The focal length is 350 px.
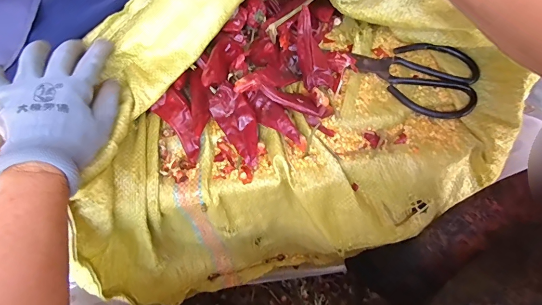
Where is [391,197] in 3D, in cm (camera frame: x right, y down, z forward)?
(12.5, 4.6, 38.7)

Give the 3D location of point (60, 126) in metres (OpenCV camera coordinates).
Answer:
(-0.172, -0.021, 0.268)

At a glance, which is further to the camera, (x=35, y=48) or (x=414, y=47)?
(x=414, y=47)

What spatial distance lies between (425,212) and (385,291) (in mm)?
160

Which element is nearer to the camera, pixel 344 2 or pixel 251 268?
pixel 344 2

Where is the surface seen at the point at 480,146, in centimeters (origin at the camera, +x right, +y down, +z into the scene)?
(21.0, -0.7, 37.6)

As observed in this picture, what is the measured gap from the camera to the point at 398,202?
39.0 centimetres

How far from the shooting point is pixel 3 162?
0.826ft

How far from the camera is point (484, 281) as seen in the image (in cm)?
28.6

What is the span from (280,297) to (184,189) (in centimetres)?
42.3

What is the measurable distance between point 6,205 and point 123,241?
196mm

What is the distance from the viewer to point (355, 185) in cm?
37.9

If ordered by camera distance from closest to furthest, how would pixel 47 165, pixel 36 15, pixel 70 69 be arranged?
pixel 47 165 → pixel 70 69 → pixel 36 15

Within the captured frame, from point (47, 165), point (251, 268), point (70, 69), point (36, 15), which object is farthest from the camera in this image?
point (251, 268)

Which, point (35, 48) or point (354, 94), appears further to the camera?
point (354, 94)

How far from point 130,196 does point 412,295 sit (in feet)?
1.22

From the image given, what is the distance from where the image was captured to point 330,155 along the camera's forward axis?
1.194ft

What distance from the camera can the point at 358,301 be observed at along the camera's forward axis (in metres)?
0.79

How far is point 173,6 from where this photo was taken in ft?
1.11

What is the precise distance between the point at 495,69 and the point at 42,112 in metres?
0.46

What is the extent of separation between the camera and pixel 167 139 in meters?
0.37

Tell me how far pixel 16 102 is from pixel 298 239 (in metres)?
0.35

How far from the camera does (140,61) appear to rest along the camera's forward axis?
14.11 inches
